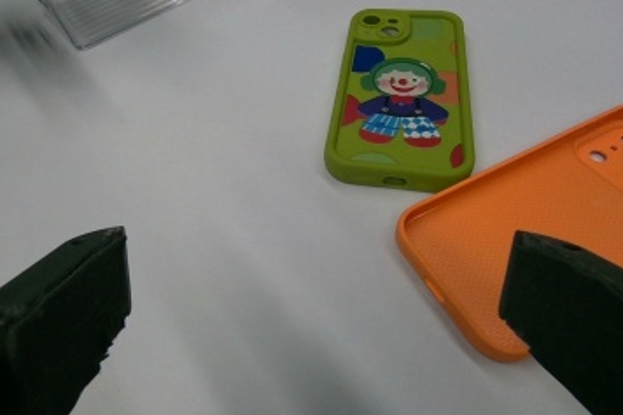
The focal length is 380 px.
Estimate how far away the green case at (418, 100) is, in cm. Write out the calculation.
Real span ≈ 7.2 cm
Endpoints: (336, 97), (467, 102)
Apparent span = √((467 − 336)² + (102 − 97)²) = 131 px
Depth = focal length × real span / apparent span = 380 × 7.2 / 131 = 20.9 cm
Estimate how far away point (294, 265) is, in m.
0.178
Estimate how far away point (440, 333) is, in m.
0.153
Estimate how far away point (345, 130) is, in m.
0.209
